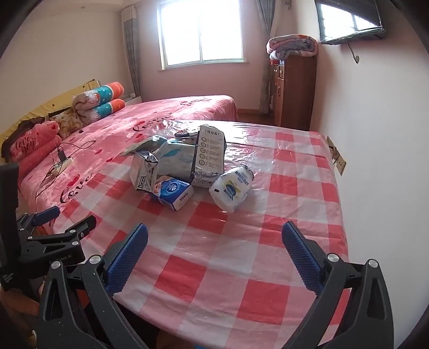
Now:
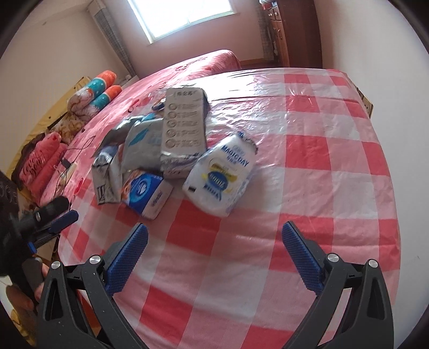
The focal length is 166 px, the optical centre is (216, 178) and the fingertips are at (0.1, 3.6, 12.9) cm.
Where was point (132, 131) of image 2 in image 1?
[164, 147]
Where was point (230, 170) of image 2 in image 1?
[237, 186]
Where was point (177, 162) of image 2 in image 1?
[205, 175]
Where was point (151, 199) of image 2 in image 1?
[181, 196]
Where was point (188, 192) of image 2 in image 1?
[214, 192]
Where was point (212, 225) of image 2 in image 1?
[222, 217]
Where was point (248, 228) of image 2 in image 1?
[245, 220]
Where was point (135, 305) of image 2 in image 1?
[151, 273]
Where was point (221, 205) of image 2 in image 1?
[232, 203]
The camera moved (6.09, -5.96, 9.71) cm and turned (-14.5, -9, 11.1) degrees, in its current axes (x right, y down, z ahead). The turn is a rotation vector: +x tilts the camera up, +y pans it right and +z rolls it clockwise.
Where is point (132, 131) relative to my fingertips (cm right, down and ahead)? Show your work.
Match in image 1: (164, 147)
Lens distortion: too large to triangulate
Depth: about 24.3 cm
Right of the camera: about -14.1 cm
Down from the camera: about -7.8 cm
Offset = (right, down, depth) - fingertips = (-14.1, -7.8, 24.3) - (0.1, 3.6, 12.9) = (-14.2, -11.4, 11.4) cm
Between the fingers? no
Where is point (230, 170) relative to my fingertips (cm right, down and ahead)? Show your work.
Match in image 1: (237, 186)
Lens distortion: small
With the camera's turn undone = (237, 186) rotated by (14.5, 9, -11.1) degrees = (262, 136)
Disparity in y = 136 - 170 = -34 px
Pixels from centre = 136 - 178 = -42 px
Depth = (focal length * move down - pixels from centre * move ahead) / disparity = (166 * (-5.96) - (-42) * 9.71) / (-34) = (-989.36 - (-407.82)) / (-34) = -581.54 / (-34) = 17.1 cm
Right of the camera = (x - centre x) * depth / focal length = (230 - 216) * 17.1 / 166 = 1.4 cm
Down from the camera = (y - centre y) * depth / focal length = (170 - 178) * 17.1 / 166 = -0.8 cm
Offset = (right, down, depth) - fingertips = (1.4, -0.8, 17.1) - (0.1, 3.6, 12.9) = (1.3, -4.4, 4.2) cm
Between the fingers? no
